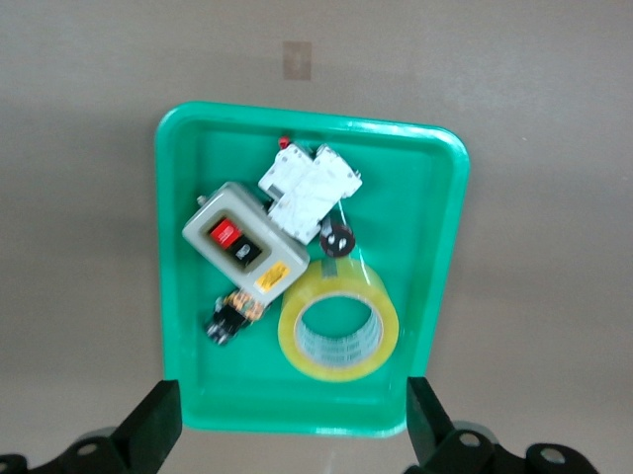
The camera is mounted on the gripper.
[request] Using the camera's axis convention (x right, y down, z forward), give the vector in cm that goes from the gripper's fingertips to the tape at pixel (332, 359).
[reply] (2.3, 5.4, 21.0)
